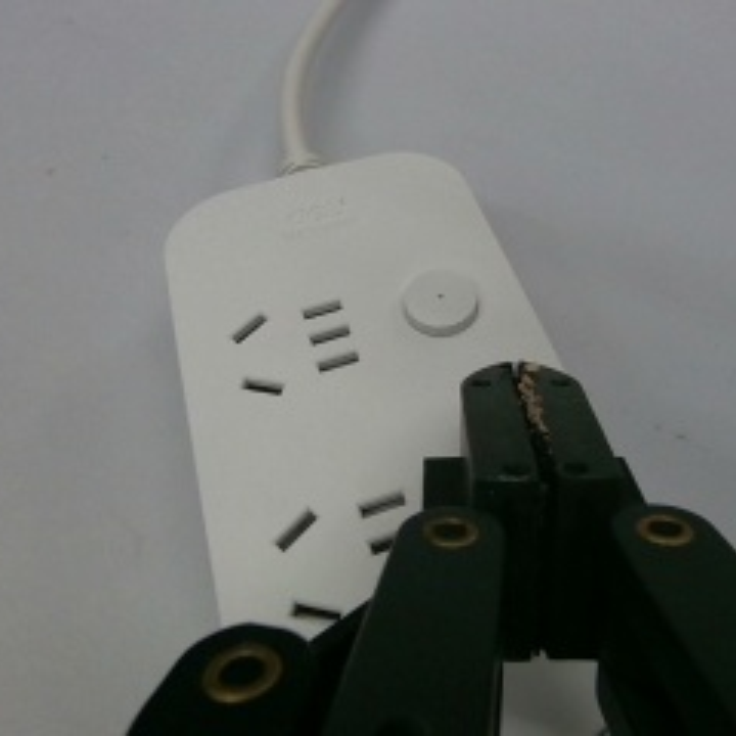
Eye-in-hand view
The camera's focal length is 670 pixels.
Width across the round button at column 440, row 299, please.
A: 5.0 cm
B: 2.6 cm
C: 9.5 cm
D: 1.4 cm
D
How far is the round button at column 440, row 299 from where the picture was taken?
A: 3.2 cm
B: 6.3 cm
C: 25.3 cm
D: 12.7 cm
D
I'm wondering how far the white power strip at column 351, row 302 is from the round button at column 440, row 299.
1.7 cm.
